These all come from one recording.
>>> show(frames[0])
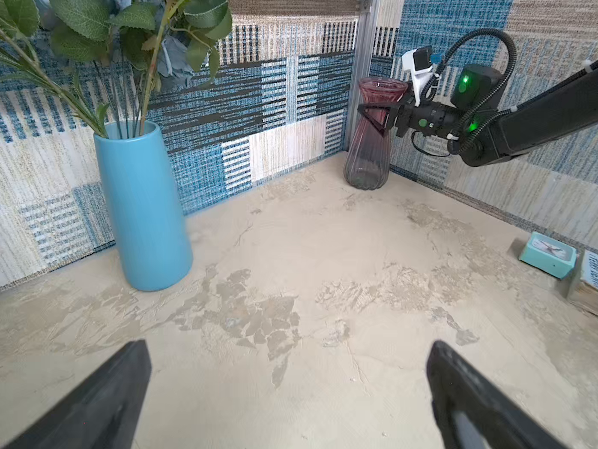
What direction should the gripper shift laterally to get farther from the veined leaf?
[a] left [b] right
[b] right
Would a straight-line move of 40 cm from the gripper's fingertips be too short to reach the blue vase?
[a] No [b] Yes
[a] No
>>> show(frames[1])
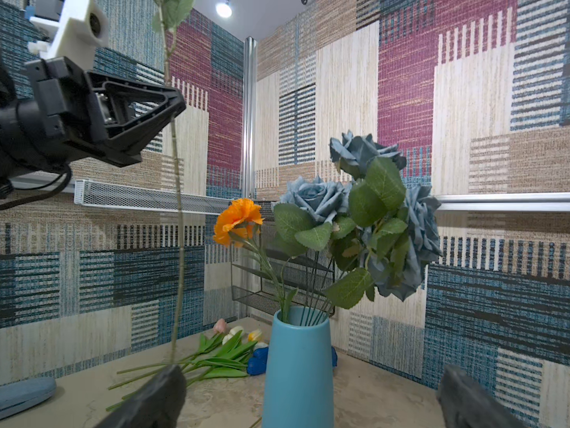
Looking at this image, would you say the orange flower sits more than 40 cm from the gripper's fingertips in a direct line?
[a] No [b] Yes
[a] No
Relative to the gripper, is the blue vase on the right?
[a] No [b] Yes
[a] No
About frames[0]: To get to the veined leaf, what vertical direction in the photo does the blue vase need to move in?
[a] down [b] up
[b] up
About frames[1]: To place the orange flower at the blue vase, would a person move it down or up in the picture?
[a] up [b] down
[b] down
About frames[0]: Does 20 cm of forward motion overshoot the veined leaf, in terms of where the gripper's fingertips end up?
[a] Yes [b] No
[b] No
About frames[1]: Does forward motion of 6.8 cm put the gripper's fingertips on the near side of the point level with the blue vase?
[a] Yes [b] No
[a] Yes
